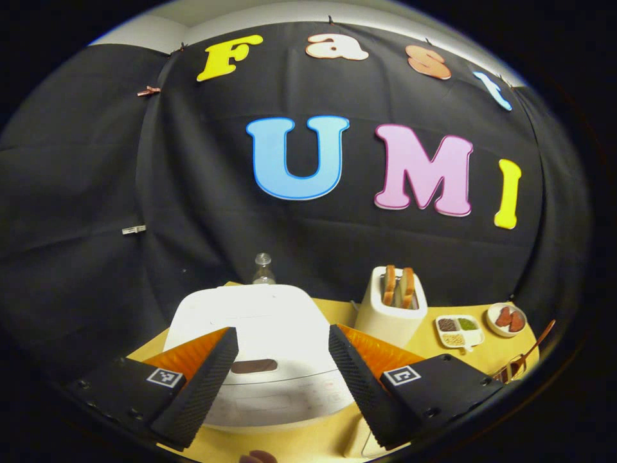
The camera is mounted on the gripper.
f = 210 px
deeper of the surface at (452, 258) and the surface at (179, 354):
The surface at (452, 258).
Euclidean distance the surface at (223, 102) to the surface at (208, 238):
60.6 cm.
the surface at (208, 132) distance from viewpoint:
61.2 cm.
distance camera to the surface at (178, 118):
59.1 cm.
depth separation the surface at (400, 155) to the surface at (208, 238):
16.0 cm.
